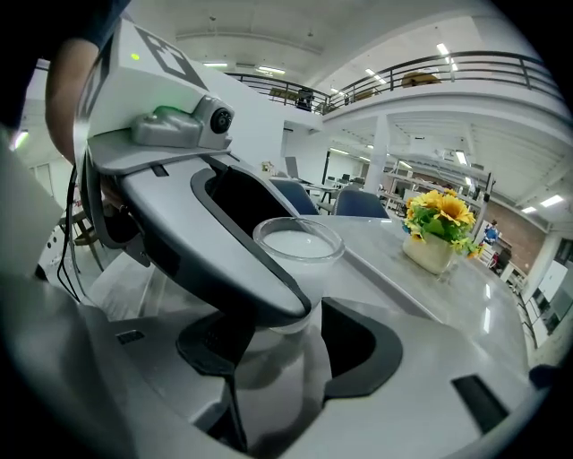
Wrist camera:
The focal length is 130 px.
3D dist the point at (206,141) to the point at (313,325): 0.20 meters
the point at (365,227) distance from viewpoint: 0.41 meters
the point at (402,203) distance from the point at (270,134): 2.84 meters
